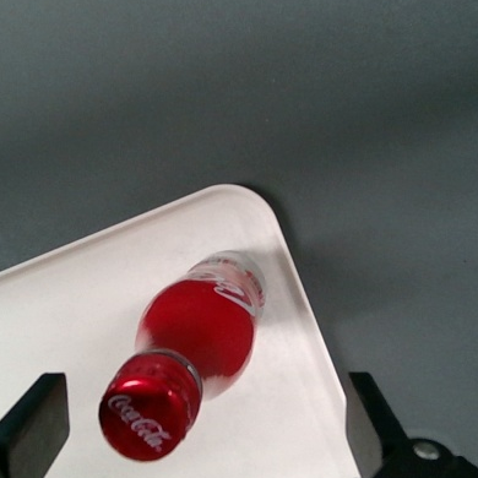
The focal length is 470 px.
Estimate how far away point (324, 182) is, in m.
0.30
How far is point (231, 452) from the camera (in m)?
0.32
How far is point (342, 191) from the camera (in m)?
0.30
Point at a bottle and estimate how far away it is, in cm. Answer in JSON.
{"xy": [196, 329], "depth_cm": 19.2}
